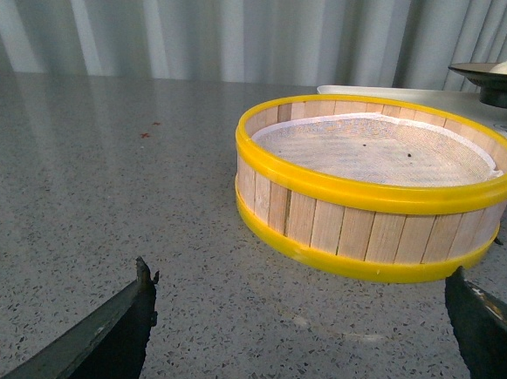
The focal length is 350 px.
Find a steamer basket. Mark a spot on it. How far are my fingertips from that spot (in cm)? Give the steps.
Where the fingertips would meet: at (296, 287), depth ≈ 10.2 cm
Steamer basket: at (346, 226), depth ≈ 20.5 cm
Ahead = object depth - fingertip depth = 20.5 - 10.2 = 10.3 cm
Right of the fingertips ≈ 3.9 cm
Down from the fingertips ≈ -1.4 cm
Straight-line distance = sqrt(ahead^2 + right^2 + down^2) = sqrt(10.3^2 + 3.9^2 + (-1.4)^2) = 11.1 cm
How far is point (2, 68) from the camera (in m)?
0.720
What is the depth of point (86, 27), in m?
0.672
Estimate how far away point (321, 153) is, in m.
0.332
